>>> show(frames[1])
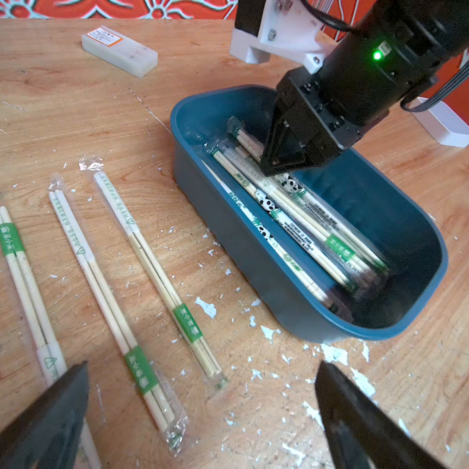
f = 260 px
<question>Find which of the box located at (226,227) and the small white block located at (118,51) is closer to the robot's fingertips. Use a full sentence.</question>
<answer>Between the box located at (226,227) and the small white block located at (118,51), the closer to the fingers is the box.</answer>
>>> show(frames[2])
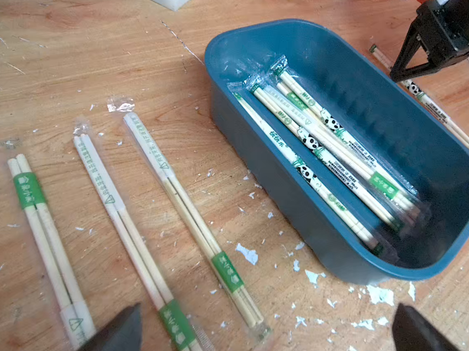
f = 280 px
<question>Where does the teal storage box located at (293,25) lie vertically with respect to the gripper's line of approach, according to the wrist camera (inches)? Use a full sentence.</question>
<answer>The gripper's vertical error to the teal storage box located at (293,25), expressed in its own frame, is 3.0 inches up.</answer>
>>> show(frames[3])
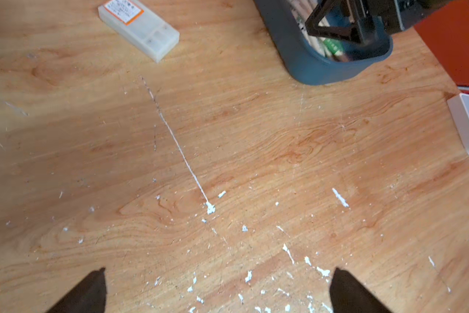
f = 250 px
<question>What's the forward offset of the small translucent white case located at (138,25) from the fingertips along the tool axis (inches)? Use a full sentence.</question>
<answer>The approach-axis offset between the TCP and the small translucent white case located at (138,25) is 11.3 inches.</answer>
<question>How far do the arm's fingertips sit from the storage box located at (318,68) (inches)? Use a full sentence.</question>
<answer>Measured at the fingertips, my distance to the storage box located at (318,68) is 12.2 inches.</answer>
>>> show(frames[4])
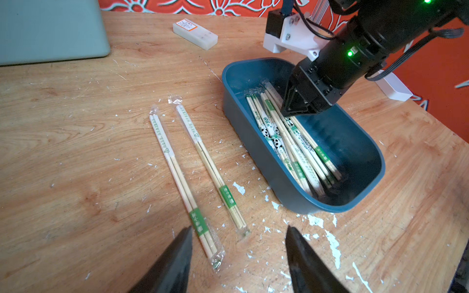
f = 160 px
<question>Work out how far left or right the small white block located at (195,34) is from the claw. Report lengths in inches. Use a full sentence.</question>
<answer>Measured left/right from the fingertips, the small white block located at (195,34) sits 3.7 inches to the left.</answer>
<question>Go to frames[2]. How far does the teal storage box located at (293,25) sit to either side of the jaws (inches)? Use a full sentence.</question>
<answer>With respect to the gripper tips, the lateral displacement of the teal storage box located at (293,25) is 1.2 inches to the right.</answer>
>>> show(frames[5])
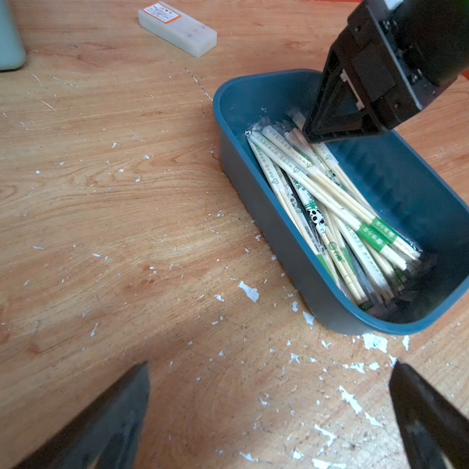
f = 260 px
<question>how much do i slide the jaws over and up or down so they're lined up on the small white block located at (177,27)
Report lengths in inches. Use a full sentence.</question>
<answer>To face the small white block located at (177,27) head-on, the hand should translate 4.8 inches to the left and 6.0 inches up.</answer>
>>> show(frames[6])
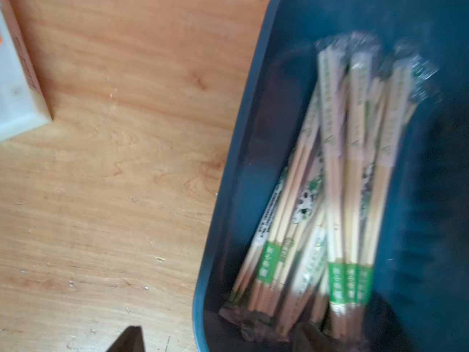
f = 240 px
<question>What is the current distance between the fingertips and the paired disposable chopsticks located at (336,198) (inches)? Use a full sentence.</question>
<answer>The gap between the jaw tips and the paired disposable chopsticks located at (336,198) is about 5.5 inches.</answer>
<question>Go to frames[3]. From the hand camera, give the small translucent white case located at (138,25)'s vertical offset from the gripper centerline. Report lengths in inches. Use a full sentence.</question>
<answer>According to the wrist camera, the small translucent white case located at (138,25) sits relative to the claw's center line at 2.7 inches up.</answer>
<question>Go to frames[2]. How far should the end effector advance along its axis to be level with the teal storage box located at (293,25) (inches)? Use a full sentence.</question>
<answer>Moving straight along its axis, the tool tip reaches the level of the teal storage box located at (293,25) after 10.6 inches.</answer>
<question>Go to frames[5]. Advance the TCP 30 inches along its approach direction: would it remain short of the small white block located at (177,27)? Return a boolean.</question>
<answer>False</answer>
